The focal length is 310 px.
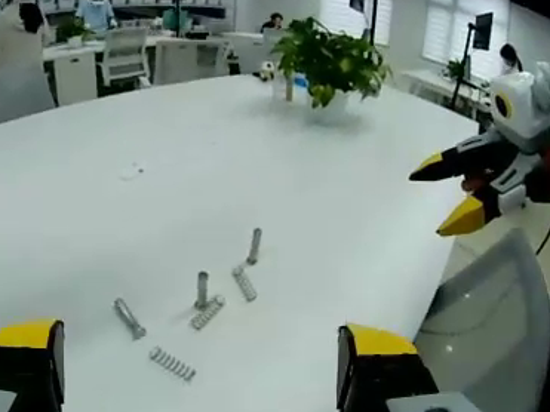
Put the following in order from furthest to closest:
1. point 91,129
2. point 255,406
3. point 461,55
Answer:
point 461,55, point 91,129, point 255,406

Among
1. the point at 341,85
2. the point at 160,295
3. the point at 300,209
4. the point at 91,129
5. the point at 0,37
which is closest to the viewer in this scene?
the point at 160,295

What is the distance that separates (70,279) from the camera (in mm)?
349

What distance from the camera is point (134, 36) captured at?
252.3 centimetres

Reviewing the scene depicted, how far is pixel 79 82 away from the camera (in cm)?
232.1

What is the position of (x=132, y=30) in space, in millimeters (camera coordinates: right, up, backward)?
(-1324, 1732, -2480)

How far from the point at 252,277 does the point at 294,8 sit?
282.82 inches

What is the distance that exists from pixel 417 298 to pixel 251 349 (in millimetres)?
265

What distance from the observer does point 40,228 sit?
1.335ft

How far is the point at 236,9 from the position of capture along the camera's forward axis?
6358 millimetres

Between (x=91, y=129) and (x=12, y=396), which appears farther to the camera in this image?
(x=91, y=129)

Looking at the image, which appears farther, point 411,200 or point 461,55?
point 461,55

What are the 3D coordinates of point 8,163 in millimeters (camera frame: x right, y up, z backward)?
(-629, 94, -543)

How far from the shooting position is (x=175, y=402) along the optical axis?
26.0 cm

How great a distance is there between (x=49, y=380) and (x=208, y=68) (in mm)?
3604

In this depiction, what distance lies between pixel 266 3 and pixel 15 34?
651.4cm

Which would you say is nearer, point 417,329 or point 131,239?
point 417,329

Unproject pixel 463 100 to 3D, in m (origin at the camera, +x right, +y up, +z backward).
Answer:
(1.977, 0.995, -2.643)

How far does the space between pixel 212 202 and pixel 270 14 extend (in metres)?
7.505

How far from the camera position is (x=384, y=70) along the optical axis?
899 millimetres

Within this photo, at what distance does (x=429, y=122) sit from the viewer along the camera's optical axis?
1.341 m

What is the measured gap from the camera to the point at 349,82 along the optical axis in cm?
90.9

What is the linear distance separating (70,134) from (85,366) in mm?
699
